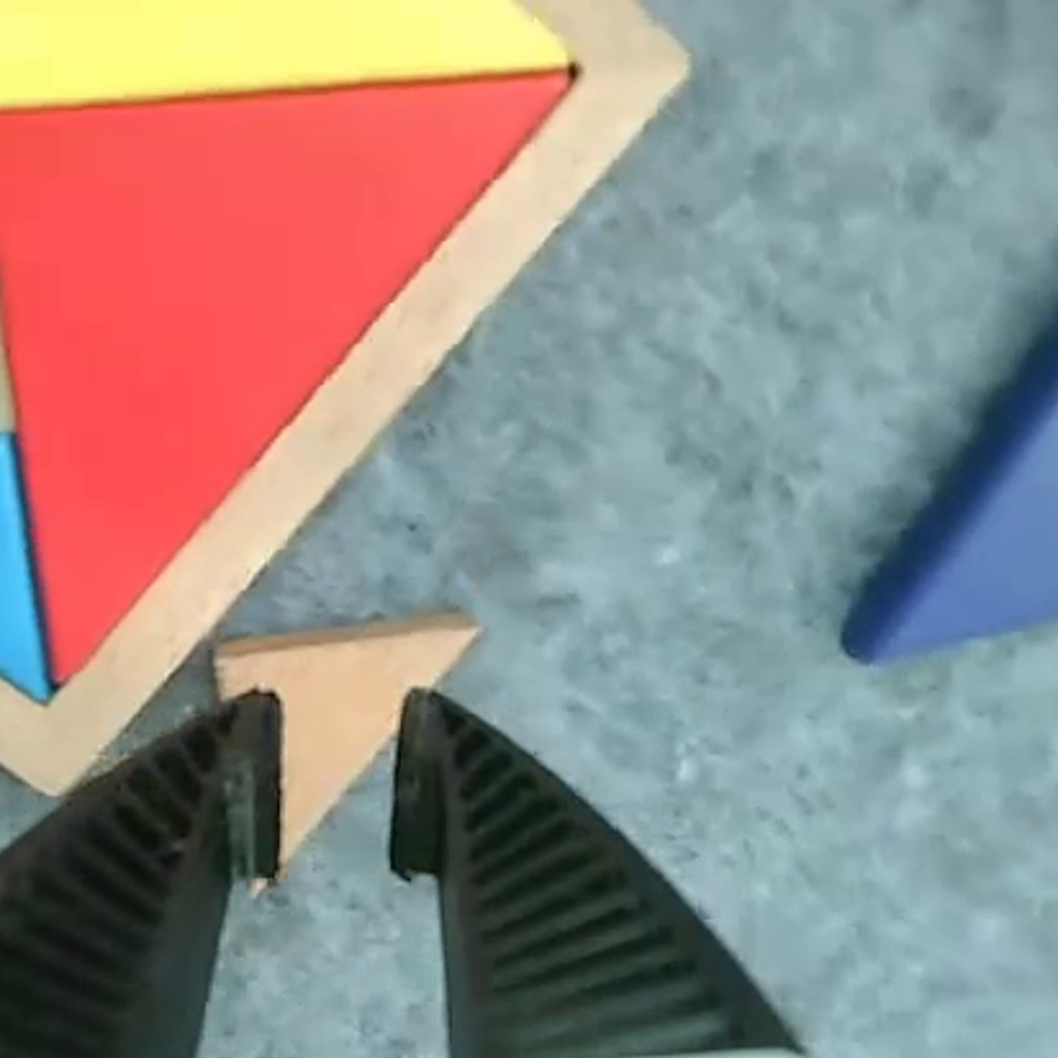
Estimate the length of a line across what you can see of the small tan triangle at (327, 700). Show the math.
Physical size ≈ 2.2 cm
Edge pixels: (250, 637), (381, 745)
Size in the image = sqrt((381 - 250)^2 + (745 - 637)^2) = 170 px
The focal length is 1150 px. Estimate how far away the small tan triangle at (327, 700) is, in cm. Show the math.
Depth = focal length * physical size / size in the image = 1150 * 2.2 / 170 = 14.9 cm
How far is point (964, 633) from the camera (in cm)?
15.2
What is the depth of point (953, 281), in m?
0.152
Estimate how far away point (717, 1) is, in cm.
14.3
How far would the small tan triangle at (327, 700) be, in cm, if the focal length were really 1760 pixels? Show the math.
Depth = focal length * physical size / size in the image = 1760 * 2.2 / 170 = 22.8 cm
